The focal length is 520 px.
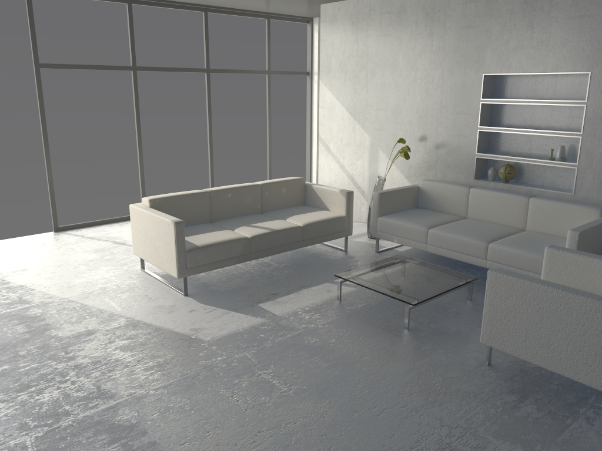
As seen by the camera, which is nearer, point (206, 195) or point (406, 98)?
point (206, 195)

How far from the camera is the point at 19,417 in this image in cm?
250

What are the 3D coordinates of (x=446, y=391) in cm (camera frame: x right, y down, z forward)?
(76, 87, 274)

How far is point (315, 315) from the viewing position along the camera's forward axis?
3.65 meters

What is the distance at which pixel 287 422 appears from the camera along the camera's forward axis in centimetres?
247

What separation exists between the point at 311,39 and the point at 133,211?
4.30 m

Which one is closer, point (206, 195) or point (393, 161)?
point (206, 195)

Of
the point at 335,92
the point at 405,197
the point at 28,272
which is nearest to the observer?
the point at 28,272

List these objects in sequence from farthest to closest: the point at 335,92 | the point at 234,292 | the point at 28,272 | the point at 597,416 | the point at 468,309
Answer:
the point at 335,92 > the point at 28,272 > the point at 234,292 > the point at 468,309 > the point at 597,416

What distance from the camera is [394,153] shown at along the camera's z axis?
572 centimetres

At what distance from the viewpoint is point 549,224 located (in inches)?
170

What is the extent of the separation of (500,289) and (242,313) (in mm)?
1748

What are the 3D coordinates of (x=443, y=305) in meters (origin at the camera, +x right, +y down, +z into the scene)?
(1.04, 0.59, 3.82)

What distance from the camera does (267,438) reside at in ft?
7.75

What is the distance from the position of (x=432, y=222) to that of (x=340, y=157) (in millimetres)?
2004

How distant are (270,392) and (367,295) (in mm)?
1478

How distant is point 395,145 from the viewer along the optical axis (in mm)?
5678

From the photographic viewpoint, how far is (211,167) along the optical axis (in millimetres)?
6820

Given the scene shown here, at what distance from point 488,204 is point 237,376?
2916mm

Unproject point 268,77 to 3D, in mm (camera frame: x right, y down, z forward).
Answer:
(-446, -2022, 7131)

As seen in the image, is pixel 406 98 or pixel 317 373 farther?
pixel 406 98

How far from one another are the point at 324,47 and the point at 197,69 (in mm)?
1573

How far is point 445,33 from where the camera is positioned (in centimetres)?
500
